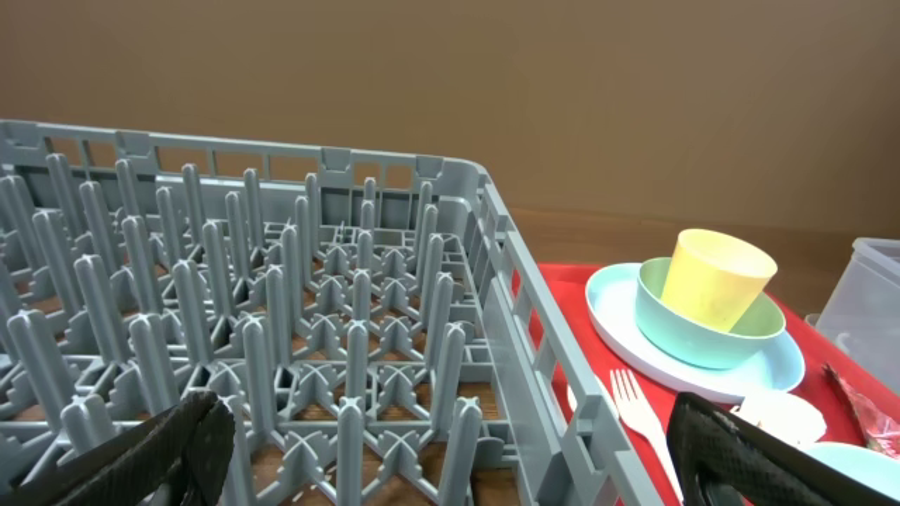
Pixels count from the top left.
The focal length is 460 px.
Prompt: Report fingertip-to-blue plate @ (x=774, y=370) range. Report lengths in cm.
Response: around 39.6 centimetres

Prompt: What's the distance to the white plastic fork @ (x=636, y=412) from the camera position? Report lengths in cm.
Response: around 32.5 centimetres

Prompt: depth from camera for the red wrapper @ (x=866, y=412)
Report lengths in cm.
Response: around 34.7 centimetres

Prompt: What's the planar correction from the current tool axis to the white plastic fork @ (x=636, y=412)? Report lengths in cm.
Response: 13.3 centimetres to the right and 17.2 centimetres down

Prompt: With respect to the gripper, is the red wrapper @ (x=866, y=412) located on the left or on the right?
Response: right

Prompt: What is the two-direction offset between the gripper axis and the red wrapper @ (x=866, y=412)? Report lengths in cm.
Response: 32.0 centimetres to the right and 18.9 centimetres down

